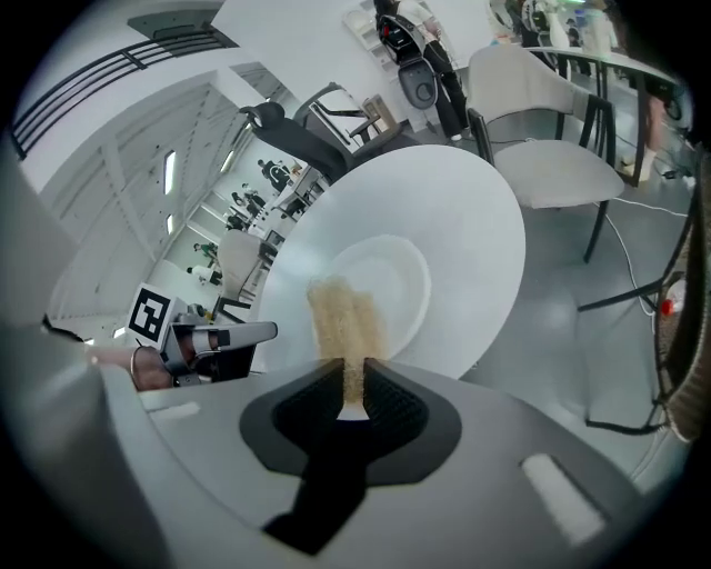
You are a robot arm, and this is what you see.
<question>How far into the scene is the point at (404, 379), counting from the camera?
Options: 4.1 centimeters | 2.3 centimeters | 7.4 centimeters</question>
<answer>7.4 centimeters</answer>
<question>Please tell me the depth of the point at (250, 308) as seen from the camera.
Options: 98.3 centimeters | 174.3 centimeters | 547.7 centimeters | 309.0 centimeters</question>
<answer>98.3 centimeters</answer>
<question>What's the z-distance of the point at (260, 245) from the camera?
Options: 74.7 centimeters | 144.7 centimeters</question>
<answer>74.7 centimeters</answer>
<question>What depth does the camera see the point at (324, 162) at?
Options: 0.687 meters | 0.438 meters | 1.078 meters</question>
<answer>0.687 meters</answer>
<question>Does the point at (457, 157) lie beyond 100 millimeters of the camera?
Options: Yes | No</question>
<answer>Yes</answer>
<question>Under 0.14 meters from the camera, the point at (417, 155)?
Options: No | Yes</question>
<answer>No</answer>
